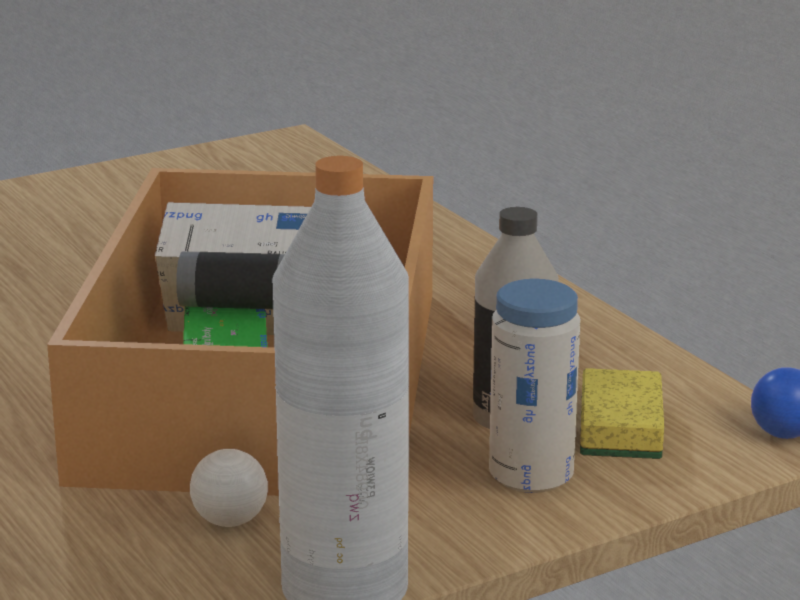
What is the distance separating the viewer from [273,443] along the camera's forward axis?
4.600ft

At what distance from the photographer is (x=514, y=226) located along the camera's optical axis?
4.785 feet

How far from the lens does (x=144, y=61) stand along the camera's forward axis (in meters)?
5.140

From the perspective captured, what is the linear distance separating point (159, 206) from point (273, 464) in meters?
0.401

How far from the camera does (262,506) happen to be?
1406mm

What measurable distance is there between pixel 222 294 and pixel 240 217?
0.492 ft

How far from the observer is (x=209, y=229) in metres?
1.636

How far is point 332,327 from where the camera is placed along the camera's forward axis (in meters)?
1.180

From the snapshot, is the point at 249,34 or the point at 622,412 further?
the point at 249,34

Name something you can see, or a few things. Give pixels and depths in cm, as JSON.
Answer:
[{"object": "ball", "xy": [778, 402], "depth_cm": 147.3}, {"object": "jar", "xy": [534, 385], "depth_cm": 138.1}]

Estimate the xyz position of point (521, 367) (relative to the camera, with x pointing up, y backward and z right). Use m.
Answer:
(-0.050, -1.377, 0.089)

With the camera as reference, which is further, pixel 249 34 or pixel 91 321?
pixel 249 34

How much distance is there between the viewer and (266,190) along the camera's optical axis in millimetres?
1720

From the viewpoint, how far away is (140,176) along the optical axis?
2053 millimetres

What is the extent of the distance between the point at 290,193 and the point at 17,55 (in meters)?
3.648

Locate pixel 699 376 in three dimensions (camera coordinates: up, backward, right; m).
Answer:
(-0.065, -1.606, 0.256)

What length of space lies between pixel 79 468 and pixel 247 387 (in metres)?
0.151

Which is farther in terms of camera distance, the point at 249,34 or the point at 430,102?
the point at 249,34
